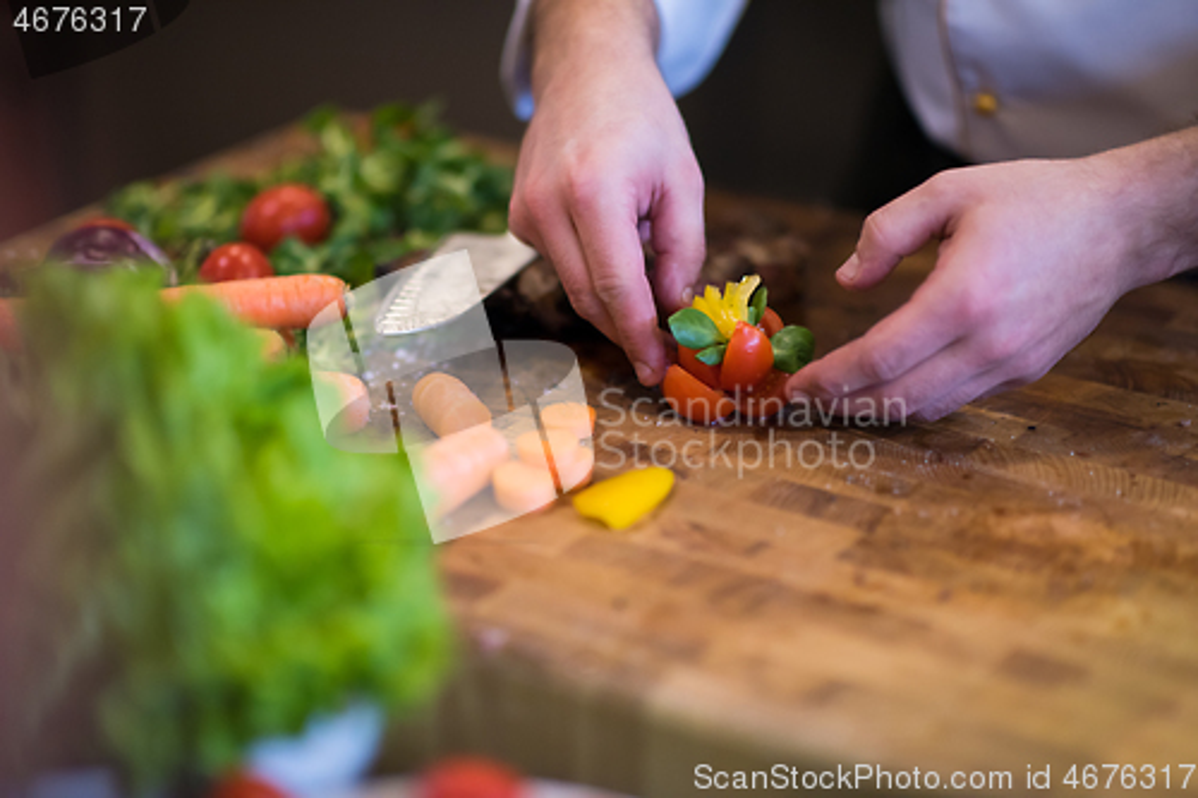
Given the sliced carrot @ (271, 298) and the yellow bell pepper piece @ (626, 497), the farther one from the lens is the sliced carrot.
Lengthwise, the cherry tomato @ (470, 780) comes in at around 3 cm.
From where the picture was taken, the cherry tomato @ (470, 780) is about 41 cm away.
